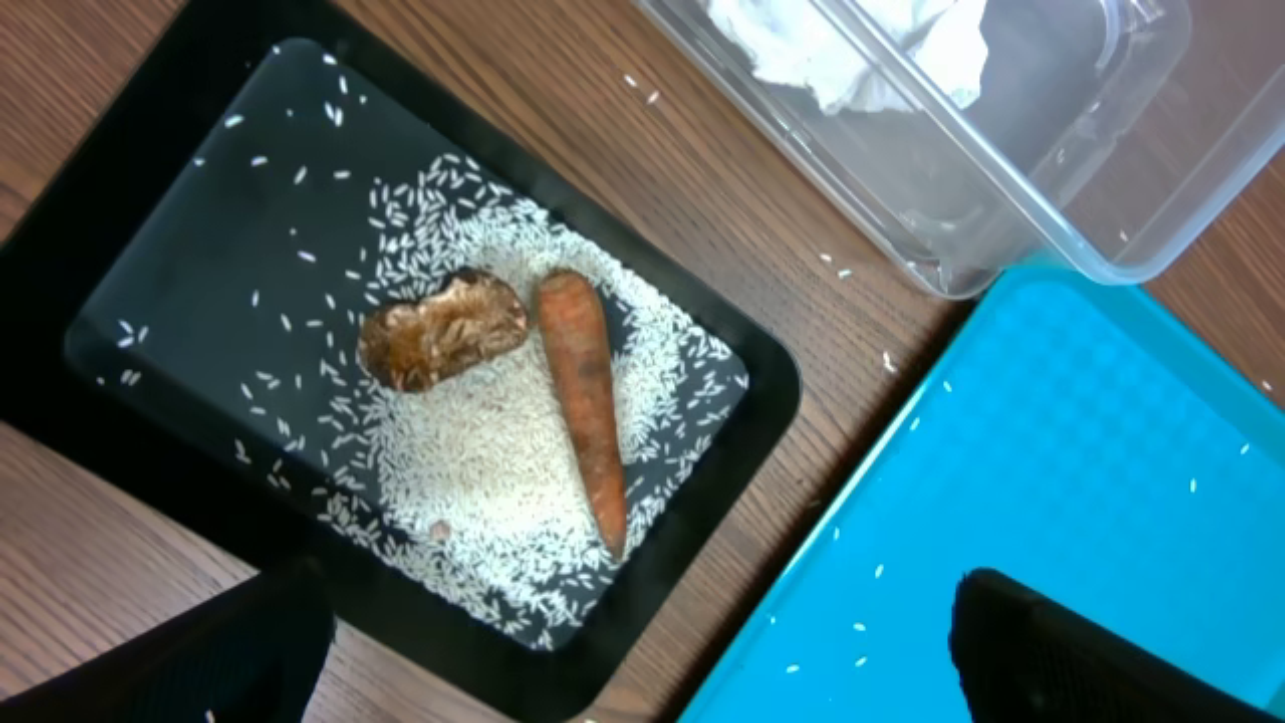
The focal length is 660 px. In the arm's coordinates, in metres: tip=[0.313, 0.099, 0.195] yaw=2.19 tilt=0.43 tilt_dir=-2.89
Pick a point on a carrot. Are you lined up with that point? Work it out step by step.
Carrot: at (583, 434)
Where the gripper would land: (572, 420)
Gap right in the image ≈ 0.005 m
Gap up in the image ≈ -0.006 m
Image right, in the arm's axes = (cos(yaw), sin(yaw)) = (cos(2.19), sin(2.19)) = (-0.580, 0.814)
Image up, in the arm's axes = (-sin(yaw), cos(yaw)) = (-0.814, -0.580)
Move = gap right · image right + gap up · image up = 0.005 · (-0.580, 0.814) + (-0.006) · (-0.814, -0.580) = (0.002, 0.008) m
Goal = tip + move = (0.313, 0.099) + (0.002, 0.008) = (0.315, 0.107) m
Distance to move = √(0.002² + 0.008²) = 0.008 m
Lined up (within 0.02 m)? 0.008 < 0.02, so yes
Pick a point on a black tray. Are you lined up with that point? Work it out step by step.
Black tray: at (181, 262)
Where the gripper would land: (572, 420)
Gap right in the image ≈ -0.157 m
Gap up in the image ≈ 0.063 m
Image right, in the arm's axes = (cos(yaw), sin(yaw)) = (cos(2.19), sin(2.19)) = (-0.580, 0.814)
Image up, in the arm's axes = (-sin(yaw), cos(yaw)) = (-0.814, -0.580)
Move = gap right · image right + gap up · image up = -0.157 · (-0.580, 0.814) + 0.063 · (-0.814, -0.580) = (0.040, -0.164) m
Goal = tip + move = (0.313, 0.099) + (0.040, -0.164) = (0.353, -0.065) m
Distance to move = √(0.040² + (-0.164)²) = 0.169 m
Lined up (within 0.02 m)? 0.169 ≥ 0.02, so no
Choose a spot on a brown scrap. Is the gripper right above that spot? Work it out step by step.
Brown scrap: at (444, 330)
Where the gripper would land: (572, 420)
Gap right in the image ≈ -0.050 m
Gap up in the image ≈ 0.036 m
Image right, in the arm's axes = (cos(yaw), sin(yaw)) = (cos(2.19), sin(2.19)) = (-0.580, 0.814)
Image up, in the arm's axes = (-sin(yaw), cos(yaw)) = (-0.814, -0.580)
Move = gap right · image right + gap up · image up = -0.050 · (-0.580, 0.814) + 0.036 · (-0.814, -0.580) = (0.000, -0.062) m
Goal = tip + move = (0.313, 0.099) + (0.000, -0.062) = (0.313, 0.037) m
Distance to move = √(0.000² + (-0.062)²) = 0.062 m
Lined up (within 0.02 m)? 0.062 ≥ 0.02, so no
